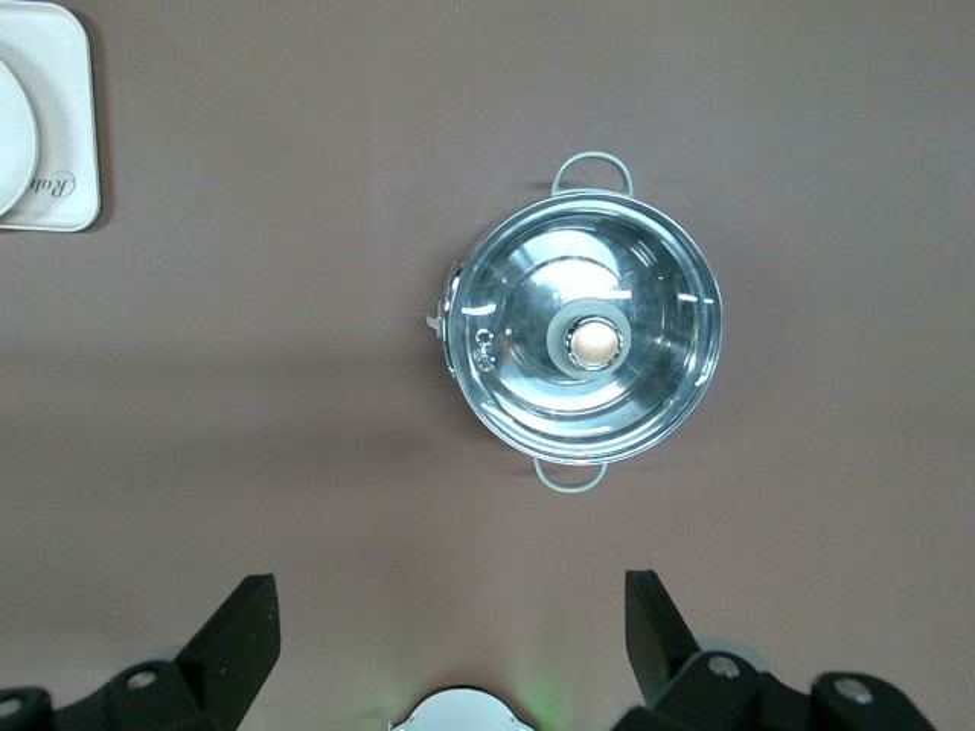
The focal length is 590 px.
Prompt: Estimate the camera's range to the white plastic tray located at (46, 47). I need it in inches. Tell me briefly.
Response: Around 23.2 inches.

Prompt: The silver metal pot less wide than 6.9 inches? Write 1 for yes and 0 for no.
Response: 0

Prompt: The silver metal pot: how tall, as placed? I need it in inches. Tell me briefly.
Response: Its top is 7.2 inches up.

